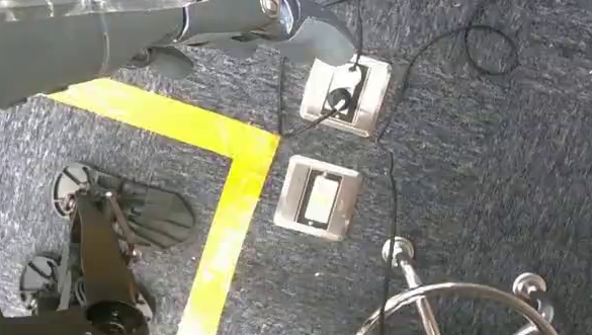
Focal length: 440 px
Operator: What's the depth to the point at <53, 161>? Reply in plain English.
Robot: It's about 704 millimetres away.
Operator: What's the depth to the point at <341, 330>? Reply in plain English.
Robot: It's about 752 millimetres away.
Operator: What's the depth to the point at <160, 266>? Reply in plain English.
Robot: It's about 730 millimetres away.
